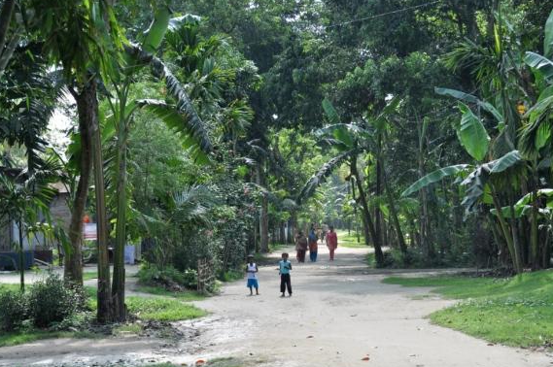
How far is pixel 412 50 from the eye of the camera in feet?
90.8

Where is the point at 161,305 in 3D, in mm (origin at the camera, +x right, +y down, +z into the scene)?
(-2742, 2916, 16249)

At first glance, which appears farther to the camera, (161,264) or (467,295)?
(161,264)

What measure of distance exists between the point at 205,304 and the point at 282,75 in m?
15.3

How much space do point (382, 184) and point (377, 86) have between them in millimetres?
13518

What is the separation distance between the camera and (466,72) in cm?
2637

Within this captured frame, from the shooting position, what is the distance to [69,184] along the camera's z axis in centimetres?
1575

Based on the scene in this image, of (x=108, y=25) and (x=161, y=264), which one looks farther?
(x=161, y=264)

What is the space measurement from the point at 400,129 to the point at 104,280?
21047mm

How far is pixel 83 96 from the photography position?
13055 mm

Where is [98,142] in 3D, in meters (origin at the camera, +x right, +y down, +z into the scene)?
(-3.45, -0.80, 13.18)

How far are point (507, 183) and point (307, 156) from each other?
39.8 metres

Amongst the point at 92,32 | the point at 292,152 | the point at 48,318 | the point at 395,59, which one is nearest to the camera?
the point at 92,32

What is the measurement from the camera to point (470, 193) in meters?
18.5

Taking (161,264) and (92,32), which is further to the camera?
(161,264)

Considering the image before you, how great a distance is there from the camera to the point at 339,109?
29956mm

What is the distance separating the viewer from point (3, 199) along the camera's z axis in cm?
1216

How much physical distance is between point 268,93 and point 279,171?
12366 mm

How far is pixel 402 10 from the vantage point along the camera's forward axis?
26170mm

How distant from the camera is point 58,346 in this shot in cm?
1130

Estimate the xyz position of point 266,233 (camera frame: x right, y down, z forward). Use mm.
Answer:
(-649, 3340, 45407)

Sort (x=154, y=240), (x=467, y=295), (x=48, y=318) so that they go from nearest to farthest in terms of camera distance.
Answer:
(x=48, y=318)
(x=467, y=295)
(x=154, y=240)

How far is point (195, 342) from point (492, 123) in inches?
615
